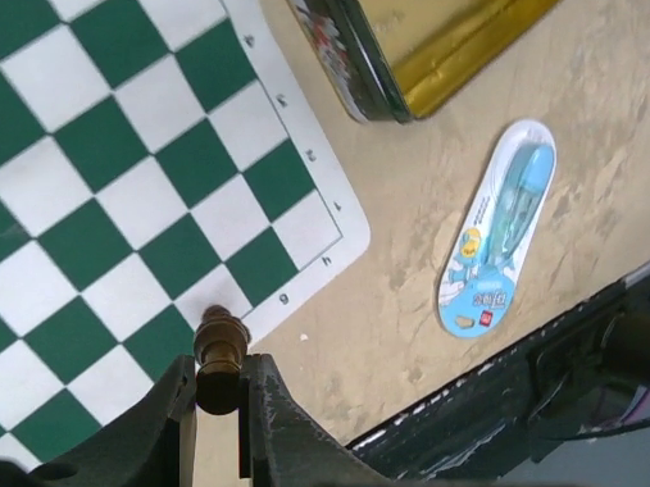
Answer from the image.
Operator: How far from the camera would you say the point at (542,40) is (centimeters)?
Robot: Roughly 42.4 centimeters.
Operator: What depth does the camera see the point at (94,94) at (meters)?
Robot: Roughly 0.263 meters.
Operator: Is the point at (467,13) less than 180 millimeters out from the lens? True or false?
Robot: False.
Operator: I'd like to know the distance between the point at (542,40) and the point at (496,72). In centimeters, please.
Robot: Roughly 5.0 centimeters.
